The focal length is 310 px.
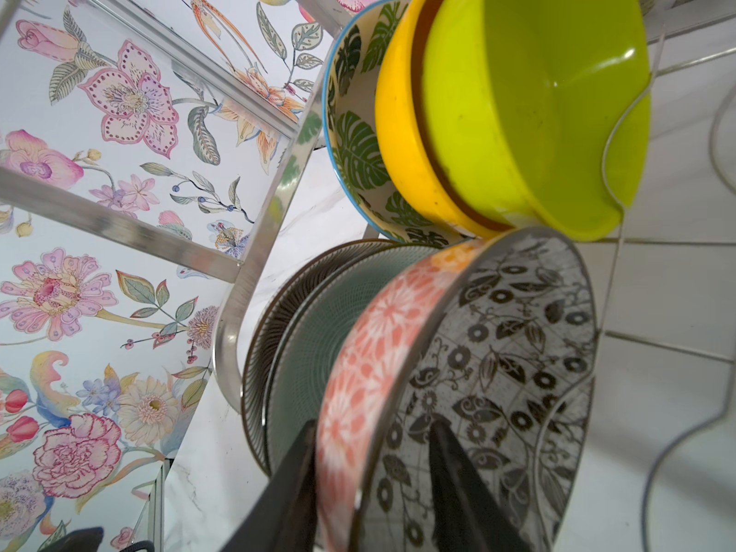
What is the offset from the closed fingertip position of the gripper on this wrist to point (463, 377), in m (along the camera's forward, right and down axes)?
(0.038, 0.041, -0.005)

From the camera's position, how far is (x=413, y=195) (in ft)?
0.434

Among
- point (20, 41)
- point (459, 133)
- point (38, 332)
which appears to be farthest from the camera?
point (38, 332)

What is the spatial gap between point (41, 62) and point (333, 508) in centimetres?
75.9

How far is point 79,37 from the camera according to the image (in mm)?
499

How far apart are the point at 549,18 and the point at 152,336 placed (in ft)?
2.530

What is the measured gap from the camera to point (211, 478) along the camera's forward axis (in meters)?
0.478

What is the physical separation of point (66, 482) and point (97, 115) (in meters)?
0.651

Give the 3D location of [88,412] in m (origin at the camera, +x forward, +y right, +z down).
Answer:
(0.616, -0.542, 0.248)

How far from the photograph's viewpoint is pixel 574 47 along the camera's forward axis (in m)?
0.136

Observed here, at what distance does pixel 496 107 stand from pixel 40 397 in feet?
2.737

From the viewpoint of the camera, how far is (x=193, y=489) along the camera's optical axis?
0.517m

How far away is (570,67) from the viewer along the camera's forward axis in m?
0.141

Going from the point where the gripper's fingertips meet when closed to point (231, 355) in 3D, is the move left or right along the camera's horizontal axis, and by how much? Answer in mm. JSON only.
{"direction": "left", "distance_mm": 76}

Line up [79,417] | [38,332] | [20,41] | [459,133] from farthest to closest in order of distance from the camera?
1. [79,417]
2. [38,332]
3. [20,41]
4. [459,133]

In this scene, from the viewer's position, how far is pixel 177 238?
0.497ft

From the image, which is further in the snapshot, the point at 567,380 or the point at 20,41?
the point at 20,41

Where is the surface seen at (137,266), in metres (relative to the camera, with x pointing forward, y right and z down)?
(0.611, -0.452, -0.019)

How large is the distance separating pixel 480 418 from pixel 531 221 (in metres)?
0.081

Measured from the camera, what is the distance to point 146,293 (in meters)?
0.629

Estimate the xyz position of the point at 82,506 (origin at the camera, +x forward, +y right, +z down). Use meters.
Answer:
(0.642, -0.569, 0.431)

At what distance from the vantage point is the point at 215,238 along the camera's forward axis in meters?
0.674

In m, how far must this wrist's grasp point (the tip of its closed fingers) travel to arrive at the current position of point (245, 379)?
0.053

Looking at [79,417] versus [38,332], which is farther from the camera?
[79,417]

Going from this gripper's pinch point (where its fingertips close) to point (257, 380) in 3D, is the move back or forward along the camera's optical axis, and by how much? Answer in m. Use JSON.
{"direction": "forward", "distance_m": 0.024}

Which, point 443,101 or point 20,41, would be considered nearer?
point 443,101

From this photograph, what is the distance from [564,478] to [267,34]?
1.862ft
